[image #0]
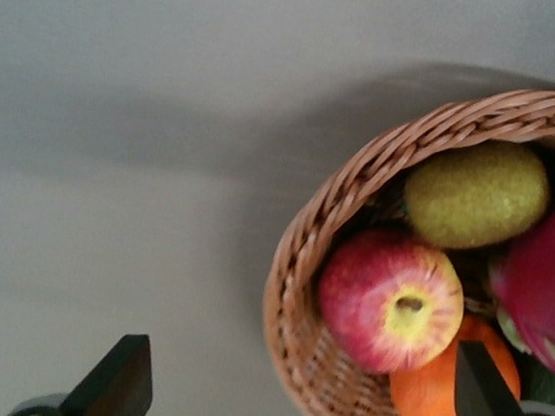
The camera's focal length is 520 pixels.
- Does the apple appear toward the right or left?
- right
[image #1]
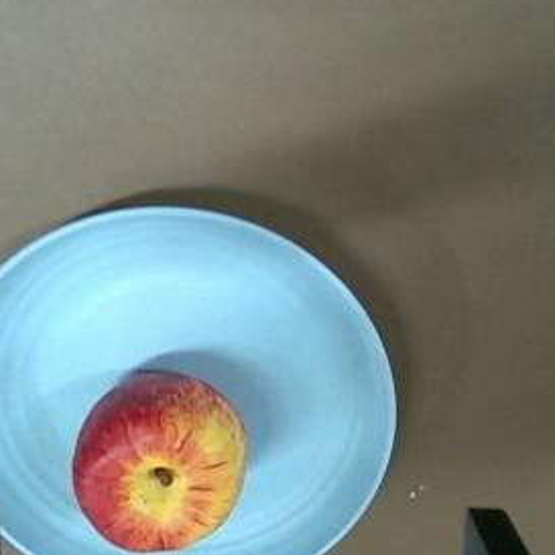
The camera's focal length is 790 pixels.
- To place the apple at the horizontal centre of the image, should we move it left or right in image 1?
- right
